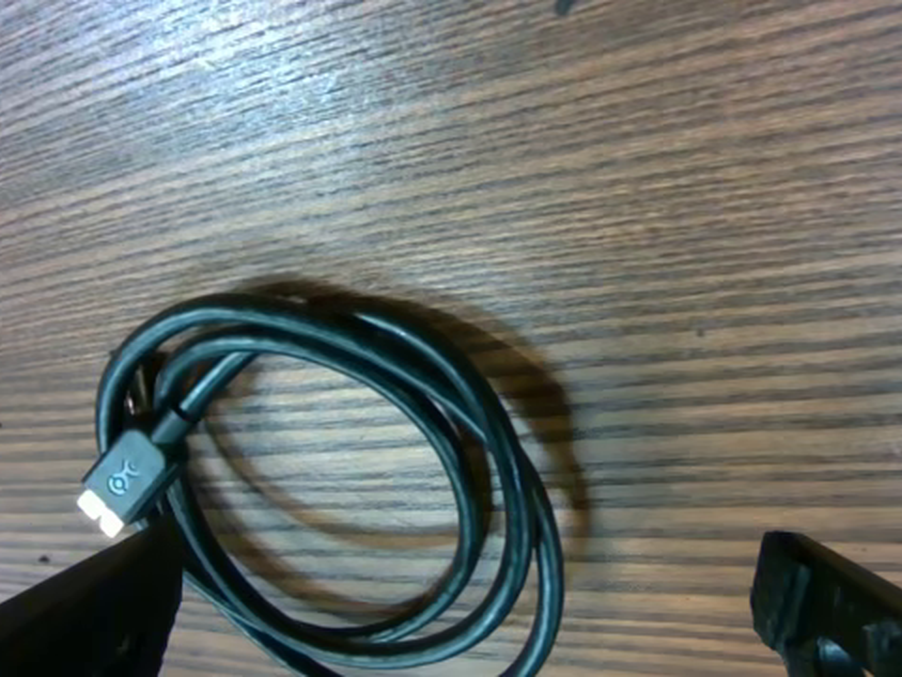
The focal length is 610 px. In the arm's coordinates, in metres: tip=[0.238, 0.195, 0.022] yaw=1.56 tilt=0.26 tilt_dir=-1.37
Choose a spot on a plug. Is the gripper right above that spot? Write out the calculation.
Plug: at (126, 482)
Spot straight below the gripper: (509, 464)
Offset right in the picture ≈ -0.083 m
Offset up in the picture ≈ -0.015 m
Picture right, in the arm's axes = (cos(yaw), sin(yaw)) = (cos(1.56), sin(1.56)) = (0.011, 1.000)
Picture up, in the arm's axes = (-sin(yaw), cos(yaw)) = (-1.000, 0.011)
Move = offset right · picture right + offset up · picture up = -0.083 · (0.011, 1.000) + (-0.015) · (-1.000, 0.011) = (0.014, -0.083) m
New position = tip + move = (0.238, 0.195) + (0.014, -0.083) = (0.252, 0.112) m
Length of the move = √(0.014² + (-0.083)²) = 0.084 m
Lined up (within 0.02 m)? 0.084 ≥ 0.02, so no
